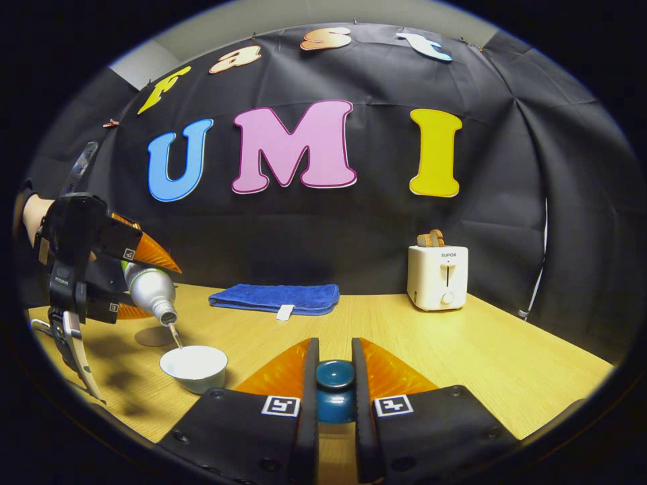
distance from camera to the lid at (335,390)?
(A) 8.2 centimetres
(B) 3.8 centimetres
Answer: A
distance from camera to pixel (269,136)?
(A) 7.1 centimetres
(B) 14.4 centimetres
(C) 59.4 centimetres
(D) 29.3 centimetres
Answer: C
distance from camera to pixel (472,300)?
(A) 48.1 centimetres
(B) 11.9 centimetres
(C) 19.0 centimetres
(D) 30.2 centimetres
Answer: A
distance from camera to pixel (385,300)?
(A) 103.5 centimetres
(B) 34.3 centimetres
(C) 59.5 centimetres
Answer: C
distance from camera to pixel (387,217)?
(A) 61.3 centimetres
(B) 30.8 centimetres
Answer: A
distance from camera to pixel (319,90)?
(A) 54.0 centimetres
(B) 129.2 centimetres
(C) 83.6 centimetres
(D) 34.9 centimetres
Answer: A
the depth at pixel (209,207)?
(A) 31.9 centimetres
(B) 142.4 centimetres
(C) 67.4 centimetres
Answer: C
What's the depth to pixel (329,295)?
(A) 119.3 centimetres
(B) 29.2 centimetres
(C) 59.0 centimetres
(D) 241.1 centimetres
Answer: C
